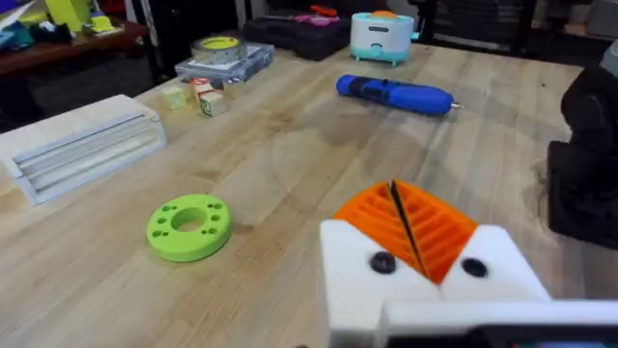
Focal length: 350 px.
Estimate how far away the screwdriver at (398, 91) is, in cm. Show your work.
Real size ≈ 4.0 cm
Opposite edges: (396, 106), (400, 83)
Apparent size = sqrt((400 - 396)^2 + (106 - 83)^2) = 23 px
Distance from the camera = focal length * real size / apparent size = 350 * 4.0 / 23 = 60.9 cm
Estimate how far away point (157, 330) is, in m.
0.302
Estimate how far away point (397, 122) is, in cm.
58.3
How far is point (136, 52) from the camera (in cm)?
344.5
